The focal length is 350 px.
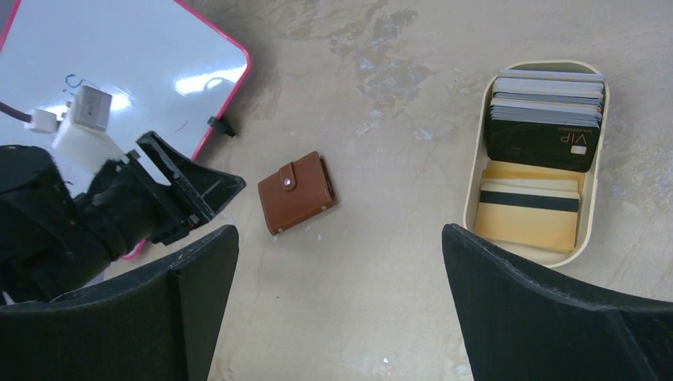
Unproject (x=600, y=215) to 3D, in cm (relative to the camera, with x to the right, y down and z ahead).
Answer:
(23.6, 1.8, 31.3)

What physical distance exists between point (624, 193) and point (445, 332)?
8.37 inches

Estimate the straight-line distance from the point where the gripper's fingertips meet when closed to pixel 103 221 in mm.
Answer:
235

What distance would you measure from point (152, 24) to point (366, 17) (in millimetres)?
301

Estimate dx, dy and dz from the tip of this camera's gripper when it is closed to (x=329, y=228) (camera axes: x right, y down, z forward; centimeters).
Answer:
(-1.5, 2.7, 29.2)

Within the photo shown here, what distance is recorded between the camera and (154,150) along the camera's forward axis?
1.034ft

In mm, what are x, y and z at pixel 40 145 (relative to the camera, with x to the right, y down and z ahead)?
(-463, -77, 520)

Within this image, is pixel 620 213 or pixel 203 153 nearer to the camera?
pixel 620 213

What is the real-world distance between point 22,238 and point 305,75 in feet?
1.24

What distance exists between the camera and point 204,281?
11.3cm

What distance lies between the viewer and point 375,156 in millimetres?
428

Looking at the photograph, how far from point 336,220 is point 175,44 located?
0.34m

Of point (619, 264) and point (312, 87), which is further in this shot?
point (312, 87)

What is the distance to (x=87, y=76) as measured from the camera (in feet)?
1.64

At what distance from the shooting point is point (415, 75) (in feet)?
1.38

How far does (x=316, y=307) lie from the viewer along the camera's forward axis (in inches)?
17.06

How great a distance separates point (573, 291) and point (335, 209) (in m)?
0.37

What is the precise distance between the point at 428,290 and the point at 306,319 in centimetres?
16.2

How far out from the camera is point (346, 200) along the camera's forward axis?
0.44 metres

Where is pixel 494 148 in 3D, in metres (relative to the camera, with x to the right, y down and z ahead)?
(0.153, -0.049, 0.347)

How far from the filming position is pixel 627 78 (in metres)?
0.32

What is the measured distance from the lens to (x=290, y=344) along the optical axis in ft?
1.45

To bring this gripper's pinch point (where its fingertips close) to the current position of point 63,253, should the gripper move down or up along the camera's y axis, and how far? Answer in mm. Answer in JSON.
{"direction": "down", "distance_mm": 28}

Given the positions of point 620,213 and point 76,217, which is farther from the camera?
point 620,213

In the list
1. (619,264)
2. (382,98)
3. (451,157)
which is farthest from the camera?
(382,98)

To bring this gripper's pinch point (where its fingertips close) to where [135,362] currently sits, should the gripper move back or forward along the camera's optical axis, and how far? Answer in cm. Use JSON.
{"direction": "back", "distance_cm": 7.4}

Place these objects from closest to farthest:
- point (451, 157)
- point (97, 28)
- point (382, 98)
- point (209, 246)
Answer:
point (209, 246) < point (451, 157) < point (382, 98) < point (97, 28)
